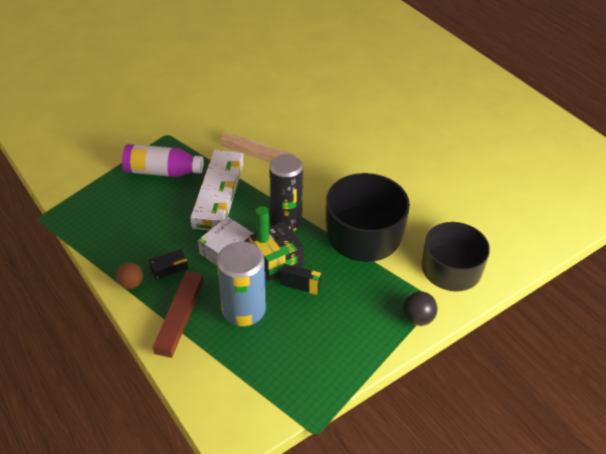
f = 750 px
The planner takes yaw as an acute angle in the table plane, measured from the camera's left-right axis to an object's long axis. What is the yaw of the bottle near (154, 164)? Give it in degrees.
7
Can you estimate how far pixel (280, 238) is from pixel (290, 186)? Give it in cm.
8
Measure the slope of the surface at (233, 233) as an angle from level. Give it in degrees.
0
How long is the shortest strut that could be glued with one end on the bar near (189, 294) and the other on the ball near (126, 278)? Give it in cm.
6
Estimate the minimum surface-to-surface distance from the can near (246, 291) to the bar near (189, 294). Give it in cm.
4
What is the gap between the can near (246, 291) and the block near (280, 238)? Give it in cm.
3
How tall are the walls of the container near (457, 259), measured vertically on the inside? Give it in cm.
5
